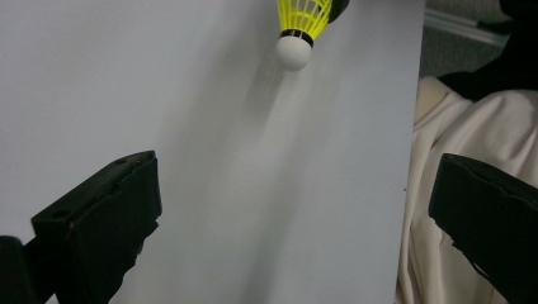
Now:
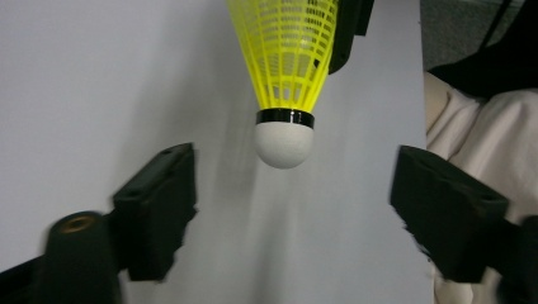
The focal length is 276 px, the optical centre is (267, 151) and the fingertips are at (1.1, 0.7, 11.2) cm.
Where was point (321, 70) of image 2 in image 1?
[322, 13]
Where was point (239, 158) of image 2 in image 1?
[264, 89]
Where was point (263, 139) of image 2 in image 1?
[280, 46]
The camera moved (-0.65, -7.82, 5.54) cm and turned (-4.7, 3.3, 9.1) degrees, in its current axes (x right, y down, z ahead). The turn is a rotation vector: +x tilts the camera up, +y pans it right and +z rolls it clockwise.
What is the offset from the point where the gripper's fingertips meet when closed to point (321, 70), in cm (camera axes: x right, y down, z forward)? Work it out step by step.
Same point in image 1: (322, 13)
Lens distortion: small
Corrected for the turn = (322, 13) rotated by (4.7, -3.3, -9.1) degrees = (283, -21)
Shift in y = -21 - 70 = -91 px
Pixels from centre = -21 - 151 = -172 px
Depth = (focal length * move down - pixels from centre * move ahead) / shift = (276 * (-7.82) - (-172) * 5.54) / (-91) = (-2158.32 - (-952.88)) / (-91) = -1205.44 / (-91) = 13.2 cm
Right of the camera = (x - centre x) * depth / focal length = (321 - 267) * 13.2 / 276 = 2.6 cm
Down from the camera = (y - centre y) * depth / focal length = (70 - 151) * 13.2 / 276 = -3.9 cm
Offset = (right, down, depth) - fingertips = (2.6, -3.9, 13.2) - (1.1, 0.7, 11.2) = (1.5, -4.6, 2.0) cm
Between the fingers? no
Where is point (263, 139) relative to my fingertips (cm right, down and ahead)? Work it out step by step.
Same point in image 1: (280, 46)
Lens distortion: small
Corrected for the turn = (280, 46) rotated by (4.7, -3.3, -9.1) degrees = (245, 20)
Shift in y = 20 - 139 = -119 px
Pixels from centre = 20 - 151 = -131 px
Depth = (focal length * move down - pixels from centre * move ahead) / shift = (276 * (-7.82) - (-131) * 5.54) / (-119) = (-2158.32 - (-725.74)) / (-119) = -1432.58 / (-119) = 12.0 cm
Right of the camera = (x - centre x) * depth / focal length = (263 - 267) * 12.0 / 276 = -0.2 cm
Down from the camera = (y - centre y) * depth / focal length = (139 - 151) * 12.0 / 276 = -0.5 cm
Offset = (right, down, depth) - fingertips = (-0.2, -0.5, 12.0) - (1.1, 0.7, 11.2) = (-1.3, -1.2, 0.8) cm
Between the fingers? maybe
